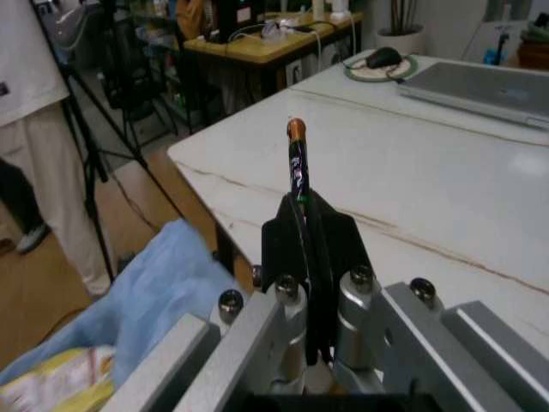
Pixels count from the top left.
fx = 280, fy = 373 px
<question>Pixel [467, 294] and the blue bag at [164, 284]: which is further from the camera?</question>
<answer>pixel [467, 294]</answer>
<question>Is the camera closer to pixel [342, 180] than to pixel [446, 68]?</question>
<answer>yes</answer>
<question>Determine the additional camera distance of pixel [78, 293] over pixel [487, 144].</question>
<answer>1073 mm</answer>
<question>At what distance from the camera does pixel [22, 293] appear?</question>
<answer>1647 mm</answer>
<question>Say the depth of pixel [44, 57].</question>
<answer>998 mm</answer>
